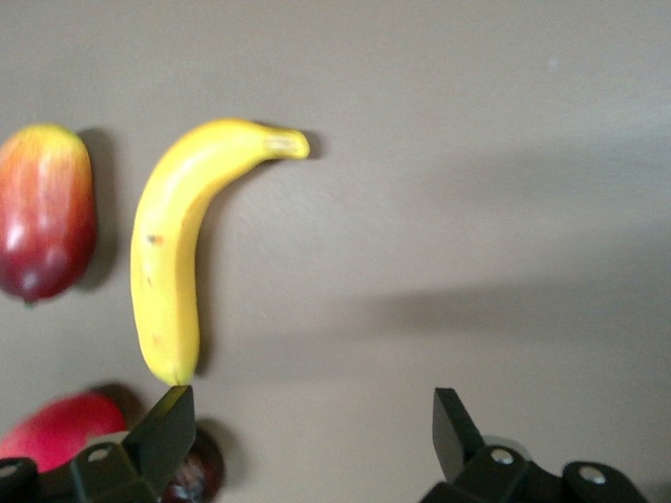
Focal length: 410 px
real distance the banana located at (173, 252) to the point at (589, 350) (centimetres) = 25.9
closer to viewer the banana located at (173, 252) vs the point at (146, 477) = point at (146, 477)
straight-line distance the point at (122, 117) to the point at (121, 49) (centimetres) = 4.5
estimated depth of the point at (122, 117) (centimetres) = 28.4
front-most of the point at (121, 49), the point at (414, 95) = point at (414, 95)
